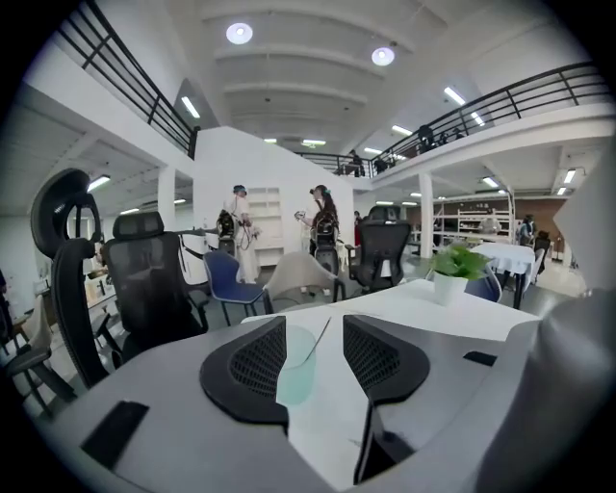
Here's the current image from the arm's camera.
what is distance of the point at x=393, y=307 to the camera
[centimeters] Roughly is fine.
36 centimeters.
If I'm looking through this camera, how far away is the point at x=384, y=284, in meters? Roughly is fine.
1.26 meters.
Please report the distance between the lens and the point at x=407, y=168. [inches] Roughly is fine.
138 inches.
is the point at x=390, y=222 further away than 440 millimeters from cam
Yes.
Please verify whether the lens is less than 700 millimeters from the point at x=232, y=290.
No.
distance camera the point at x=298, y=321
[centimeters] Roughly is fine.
34 centimeters.
